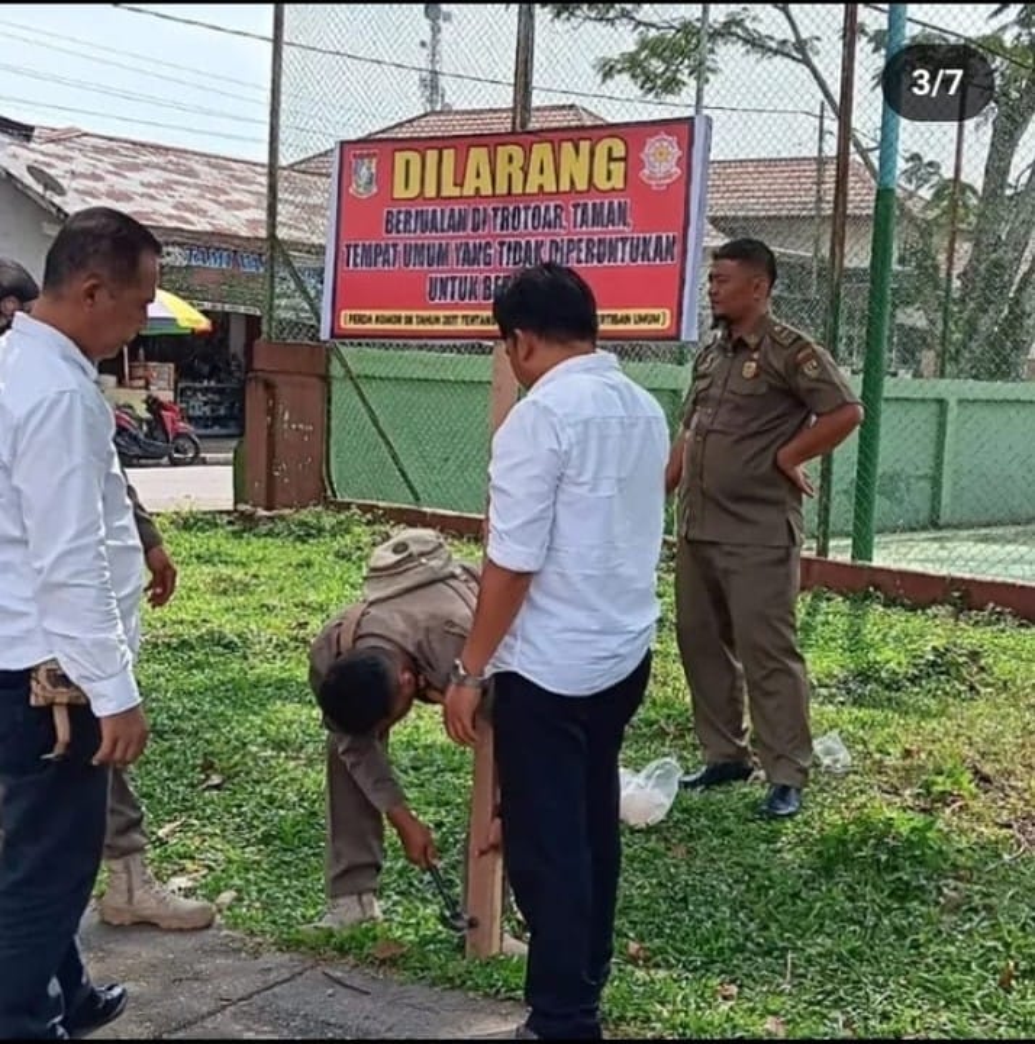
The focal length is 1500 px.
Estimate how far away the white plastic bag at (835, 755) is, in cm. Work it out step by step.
Edge pixels: (834, 730), (834, 774)
Real size: about 15.0 cm
Apparent size = 774 - 730 = 44 px
Depth = focal length * real size / apparent size = 1500 * 15.0 / 44 = 511.4 cm
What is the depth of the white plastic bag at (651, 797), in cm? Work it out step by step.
Edge pixels: (652, 761), (652, 827)
Real size: about 19.8 cm
Apparent size = 827 - 761 = 66 px
Depth = focal length * real size / apparent size = 1500 * 19.8 / 66 = 450.0 cm
